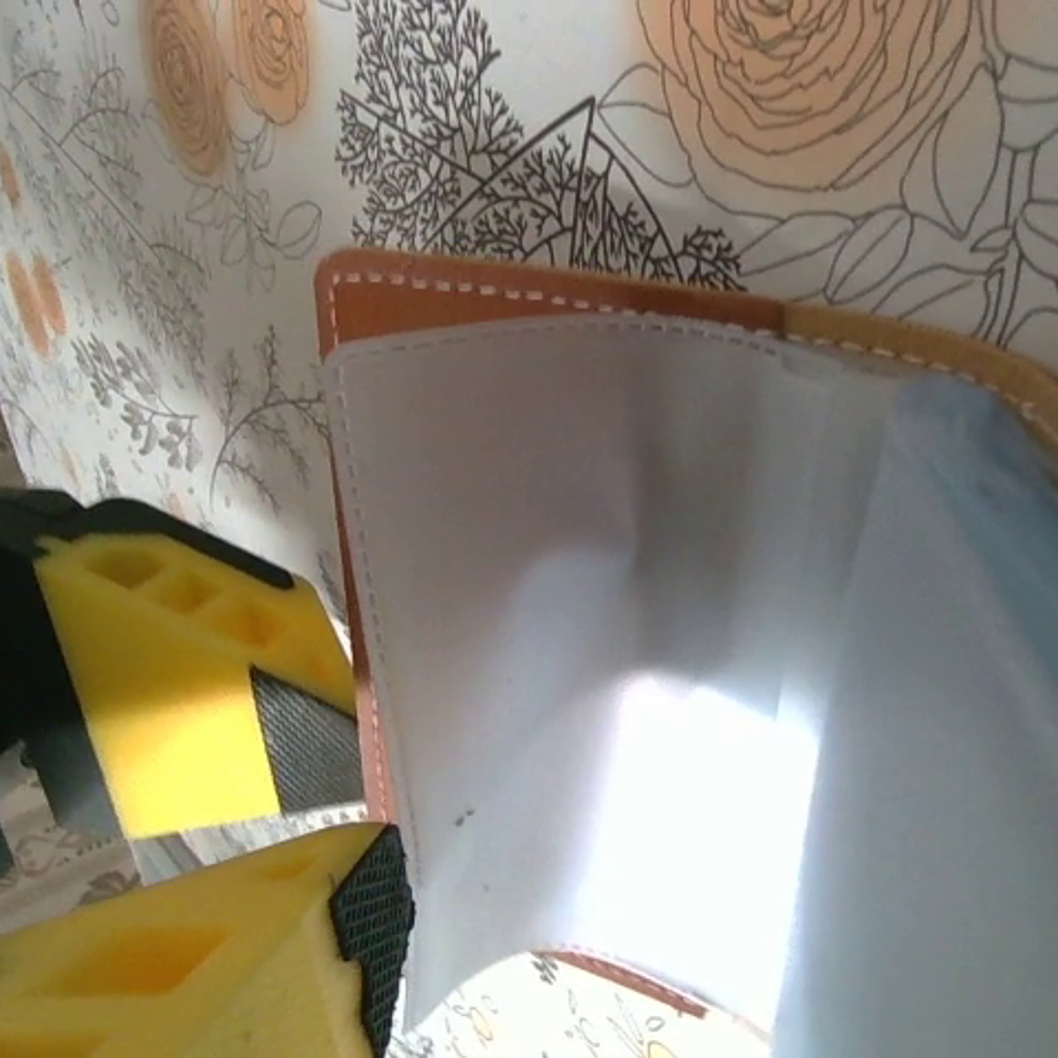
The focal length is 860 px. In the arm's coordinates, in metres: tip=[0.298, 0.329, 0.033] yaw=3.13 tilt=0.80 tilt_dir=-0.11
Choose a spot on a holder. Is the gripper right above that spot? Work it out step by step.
Holder: pixel (609, 662)
Going straight down, the gripper lands at: (755, 794)
Gap right in the picture: about -0.018 m
Gap up in the picture: about 0.014 m
Picture right, in the arm's axes = (cos(yaw), sin(yaw)) = (cos(3.13), sin(3.13)) = (-1.000, 0.012)
Picture up, in the arm's axes = (-sin(yaw), cos(yaw)) = (-0.012, -1.000)
Move = gap right * picture right + gap up * picture up = -0.018 * (-1.000, 0.012) + 0.014 * (-0.012, -1.000) = (0.018, -0.014) m
Target = tip + move = (0.298, 0.329) + (0.018, -0.014) = (0.316, 0.315) m
Distance to move = sqrt(0.018^2 + (-0.014)^2) = 0.023 m
Lined up (within 0.02 m)? 0.023 >= 0.02, so no
